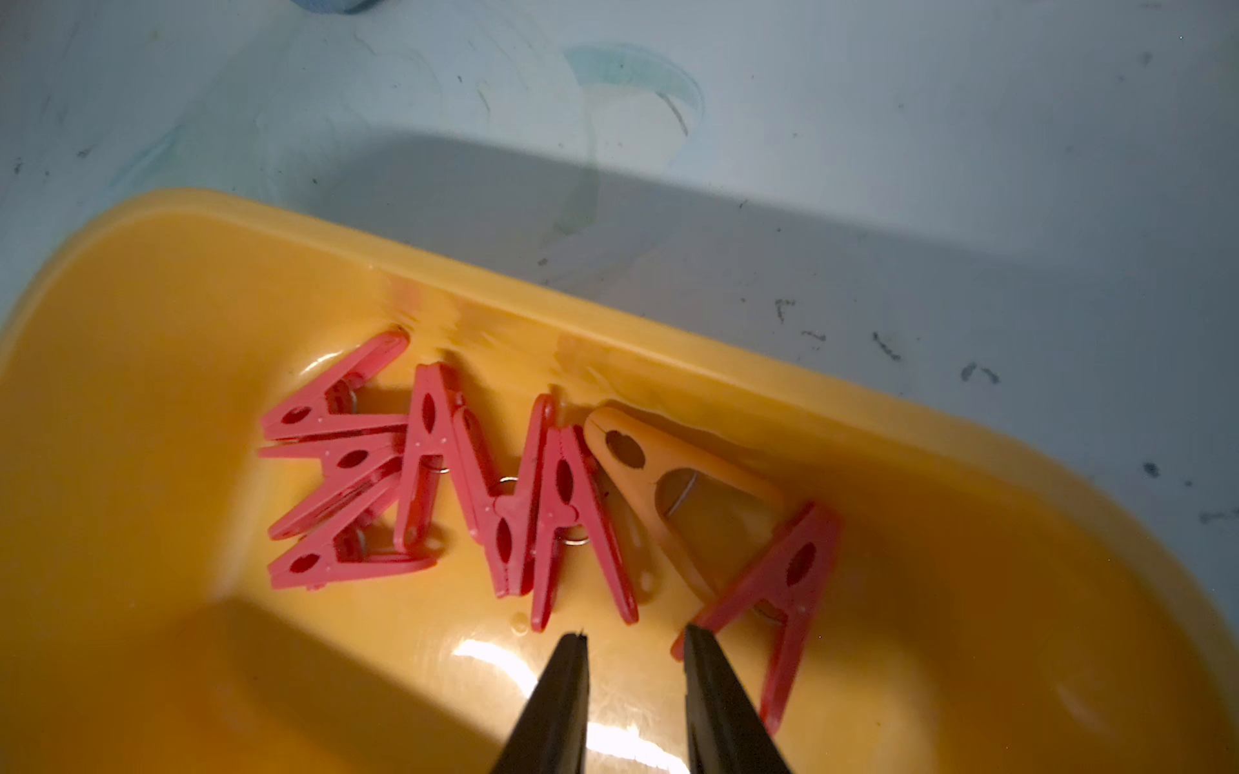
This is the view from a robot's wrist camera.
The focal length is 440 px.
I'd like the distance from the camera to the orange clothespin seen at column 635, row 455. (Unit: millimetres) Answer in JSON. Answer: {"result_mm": 134}
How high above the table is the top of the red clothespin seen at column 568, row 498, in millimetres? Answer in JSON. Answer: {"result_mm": 16}
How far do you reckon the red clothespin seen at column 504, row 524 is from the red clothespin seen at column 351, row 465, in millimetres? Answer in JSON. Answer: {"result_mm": 57}
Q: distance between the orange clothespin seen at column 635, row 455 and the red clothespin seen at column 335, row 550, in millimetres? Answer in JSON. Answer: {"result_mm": 101}
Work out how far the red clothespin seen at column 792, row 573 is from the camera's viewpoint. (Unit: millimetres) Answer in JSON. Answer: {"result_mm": 119}
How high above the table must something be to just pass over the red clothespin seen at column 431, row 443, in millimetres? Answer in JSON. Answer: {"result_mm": 19}
